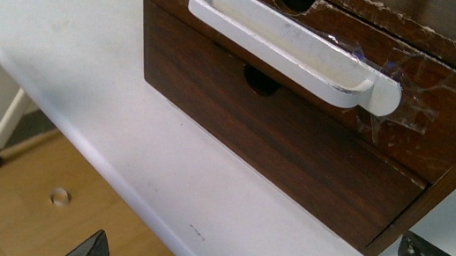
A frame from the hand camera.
how far forward must the claw go to be level with the handle at <288, 43>
Answer in cm.
20.5 cm

What lateral offset do the fingertips have to make up to be aligned with the handle at <288, 43>? Answer in cm.
right: 4.6 cm

What's the vertical misalignment between the gripper heading and the handle at <288, 43>, seen in the wrist cam? Answer in cm.
up: 1.3 cm

